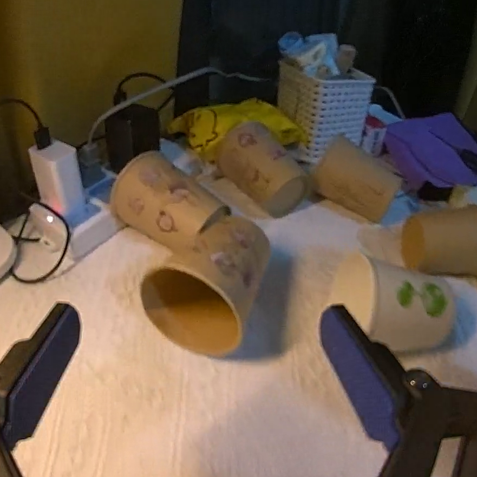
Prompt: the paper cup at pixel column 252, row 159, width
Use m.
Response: Roughly 0.058 m.

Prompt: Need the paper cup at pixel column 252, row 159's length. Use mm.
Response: Maybe 100 mm.

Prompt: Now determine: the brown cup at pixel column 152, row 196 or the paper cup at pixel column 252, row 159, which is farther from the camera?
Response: Farther: the paper cup

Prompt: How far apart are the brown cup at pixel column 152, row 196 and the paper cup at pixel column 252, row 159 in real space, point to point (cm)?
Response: They're about 10.8 cm apart.

